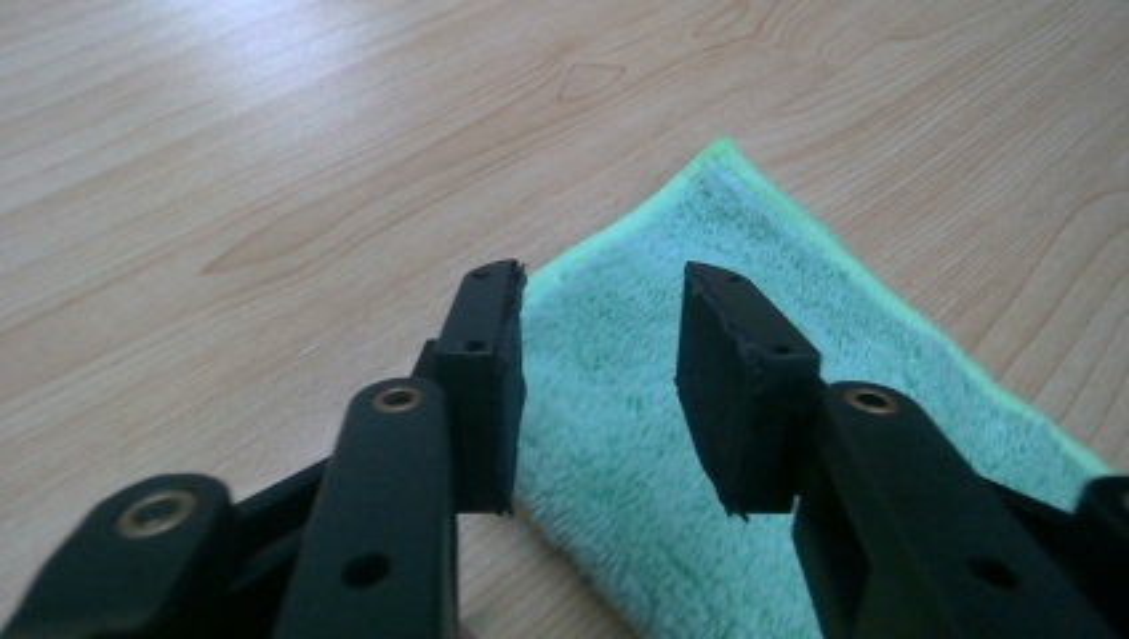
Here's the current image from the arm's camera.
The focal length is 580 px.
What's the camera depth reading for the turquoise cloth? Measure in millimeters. approx. 144 millimetres
